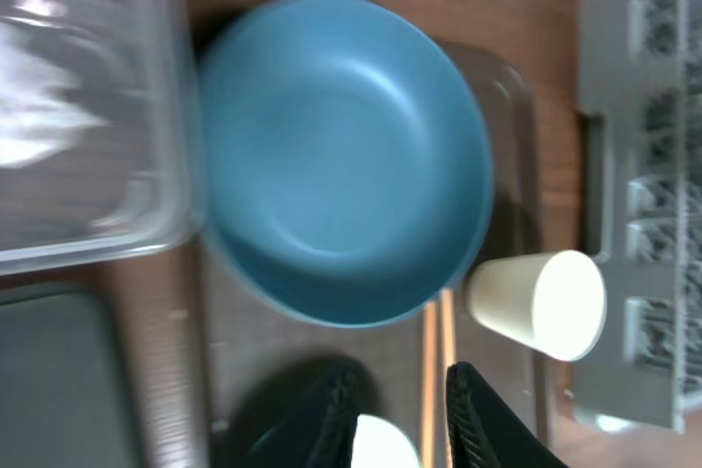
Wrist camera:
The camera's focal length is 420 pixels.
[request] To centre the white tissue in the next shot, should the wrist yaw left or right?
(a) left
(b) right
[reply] (a) left
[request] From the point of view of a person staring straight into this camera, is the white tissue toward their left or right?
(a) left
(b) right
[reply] (b) right
